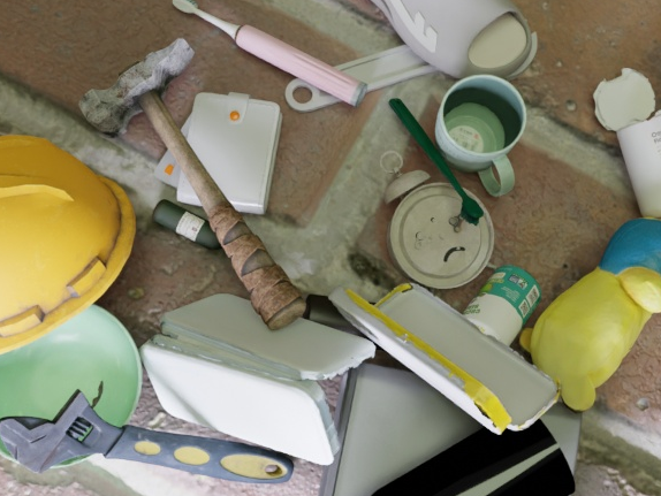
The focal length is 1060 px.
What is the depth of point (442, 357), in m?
0.898
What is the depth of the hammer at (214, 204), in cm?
99.4
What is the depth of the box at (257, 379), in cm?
96.6
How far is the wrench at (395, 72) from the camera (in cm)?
111.0
